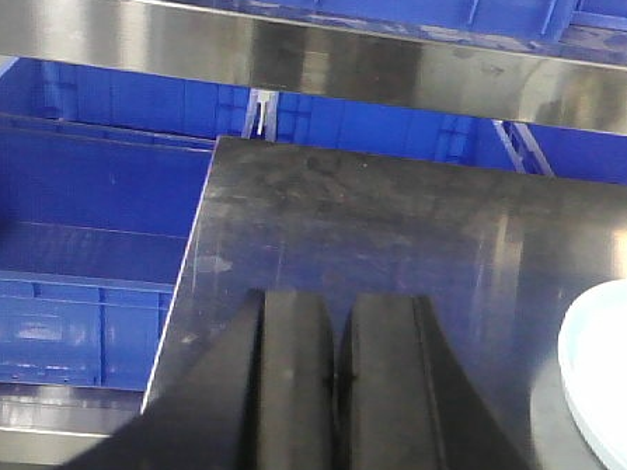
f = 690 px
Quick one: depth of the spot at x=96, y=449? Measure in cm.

7.5

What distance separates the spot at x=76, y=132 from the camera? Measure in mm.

1035

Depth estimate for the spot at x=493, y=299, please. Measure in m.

0.449

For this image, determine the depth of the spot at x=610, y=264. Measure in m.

0.498

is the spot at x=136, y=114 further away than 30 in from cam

Yep.

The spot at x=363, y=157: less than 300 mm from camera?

Nope.

